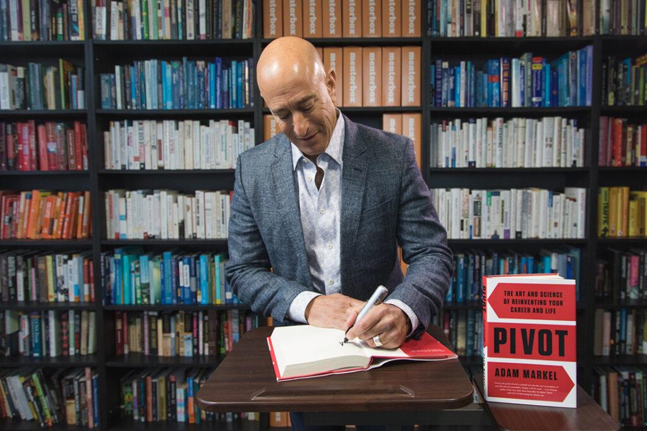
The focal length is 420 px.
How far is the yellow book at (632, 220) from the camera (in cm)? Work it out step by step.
Endpoints: (634, 199), (632, 237)
Real size: about 20.8 cm
Apparent size = sqrt((634 - 632)^2 + (237 - 199)^2) = 38 px
Distance from the camera = focal length * real size / apparent size = 420 * 20.8 / 38 = 229.9 cm
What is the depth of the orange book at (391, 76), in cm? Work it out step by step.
Endpoints: (391, 47), (391, 106)
Real size: about 32.3 cm
Apparent size = 106 - 47 = 59 px
Distance from the camera = focal length * real size / apparent size = 420 * 32.3 / 59 = 229.9 cm
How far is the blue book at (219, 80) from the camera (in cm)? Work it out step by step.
Endpoints: (218, 57), (218, 108)
Real size: about 28.1 cm
Apparent size = 108 - 57 = 51 px
Distance from the camera = focal length * real size / apparent size = 420 * 28.1 / 51 = 231.4 cm
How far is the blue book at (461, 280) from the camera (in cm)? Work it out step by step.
Endpoints: (461, 253), (461, 302)
Real size: about 27.3 cm
Apparent size = 302 - 253 = 49 px
Distance from the camera = focal length * real size / apparent size = 420 * 27.3 / 49 = 234.0 cm
